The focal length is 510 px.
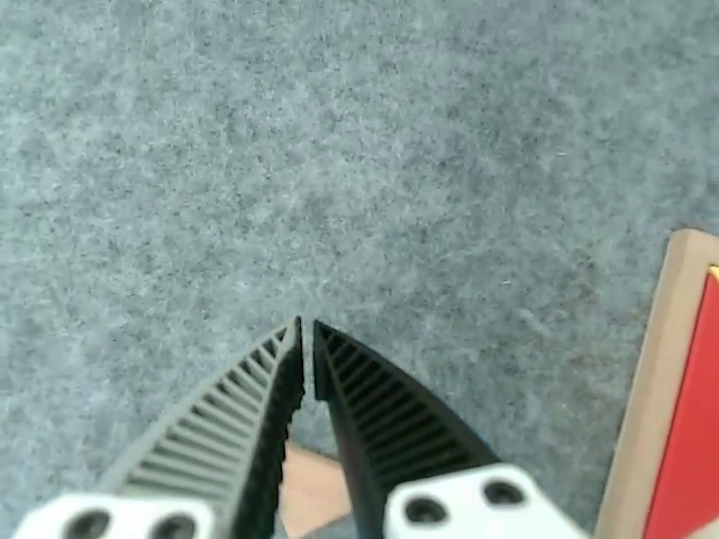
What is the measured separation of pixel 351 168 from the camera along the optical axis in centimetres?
17.4

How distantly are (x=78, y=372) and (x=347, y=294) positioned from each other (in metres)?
0.088

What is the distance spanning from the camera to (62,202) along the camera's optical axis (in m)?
0.164

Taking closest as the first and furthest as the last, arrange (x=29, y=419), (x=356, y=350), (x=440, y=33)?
(x=356, y=350) → (x=29, y=419) → (x=440, y=33)

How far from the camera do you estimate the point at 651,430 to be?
166mm

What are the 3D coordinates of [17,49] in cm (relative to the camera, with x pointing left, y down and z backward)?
(11.4, -7.4, -16.9)

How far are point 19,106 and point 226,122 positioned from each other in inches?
2.63

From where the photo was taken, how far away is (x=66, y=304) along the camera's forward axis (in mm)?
160

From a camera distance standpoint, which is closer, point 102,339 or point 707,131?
point 102,339

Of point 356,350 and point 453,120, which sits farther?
point 453,120

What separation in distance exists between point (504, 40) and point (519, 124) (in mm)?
31

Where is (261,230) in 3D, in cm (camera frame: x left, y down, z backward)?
(3.2, -1.3, -16.9)

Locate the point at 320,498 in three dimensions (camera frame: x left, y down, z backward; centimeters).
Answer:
(1.1, 6.8, -15.3)

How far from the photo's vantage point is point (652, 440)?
16.5cm

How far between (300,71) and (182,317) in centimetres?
9.3

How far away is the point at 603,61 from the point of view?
0.612 feet

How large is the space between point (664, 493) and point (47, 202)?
0.718 ft

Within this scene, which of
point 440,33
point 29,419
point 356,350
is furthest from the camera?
point 440,33

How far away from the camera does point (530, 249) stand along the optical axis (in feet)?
0.578

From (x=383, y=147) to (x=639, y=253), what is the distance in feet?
0.319

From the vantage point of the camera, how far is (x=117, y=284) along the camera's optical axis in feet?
0.532

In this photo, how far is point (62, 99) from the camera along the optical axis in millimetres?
168
